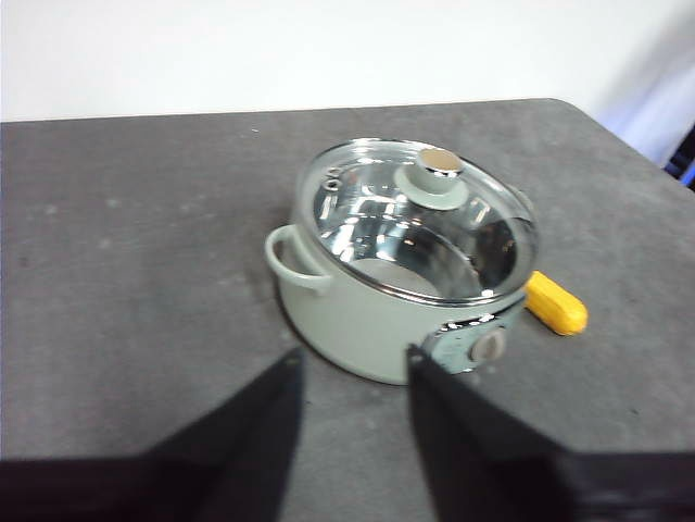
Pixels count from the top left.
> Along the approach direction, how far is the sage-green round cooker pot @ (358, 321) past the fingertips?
25.4 cm
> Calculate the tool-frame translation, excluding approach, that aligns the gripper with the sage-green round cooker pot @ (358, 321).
0.3 cm to the right / 12.0 cm down
